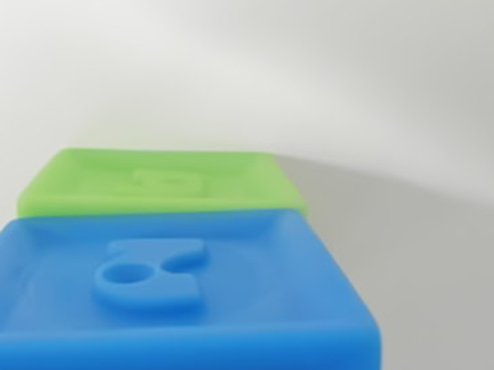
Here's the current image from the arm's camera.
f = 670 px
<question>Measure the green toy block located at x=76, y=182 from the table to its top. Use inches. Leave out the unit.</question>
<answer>2.0</answer>
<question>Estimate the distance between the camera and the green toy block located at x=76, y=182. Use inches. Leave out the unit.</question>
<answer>5.5</answer>
